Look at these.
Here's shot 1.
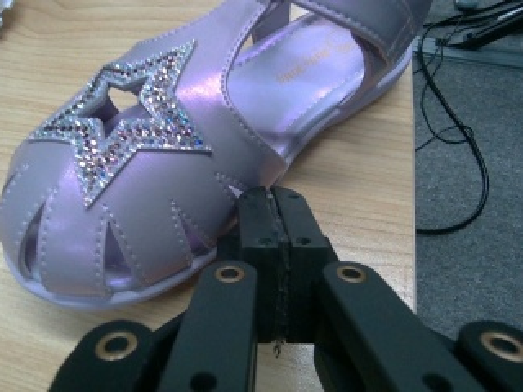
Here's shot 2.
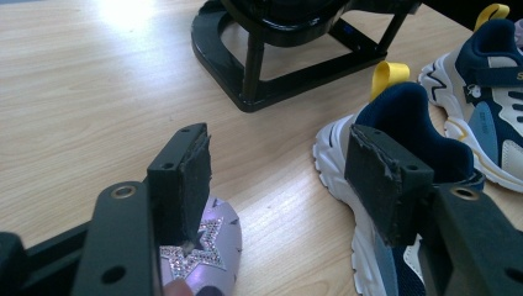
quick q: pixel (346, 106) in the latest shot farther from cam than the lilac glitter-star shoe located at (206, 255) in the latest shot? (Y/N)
Y.
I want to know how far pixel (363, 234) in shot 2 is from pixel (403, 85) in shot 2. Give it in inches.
The actual distance between pixel (363, 234) in shot 2 and pixel (403, 85) in shot 2 is close to 4.8 inches.
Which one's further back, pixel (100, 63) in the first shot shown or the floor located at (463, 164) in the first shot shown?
Of the two, pixel (100, 63) in the first shot shown and the floor located at (463, 164) in the first shot shown, the farther is the floor located at (463, 164) in the first shot shown.
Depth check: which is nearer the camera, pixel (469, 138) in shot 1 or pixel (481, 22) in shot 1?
Of pixel (469, 138) in shot 1 and pixel (481, 22) in shot 1, the one in front from the camera's view is pixel (469, 138) in shot 1.
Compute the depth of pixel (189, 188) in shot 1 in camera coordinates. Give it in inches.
The camera sees pixel (189, 188) in shot 1 at a depth of 3.9 inches.
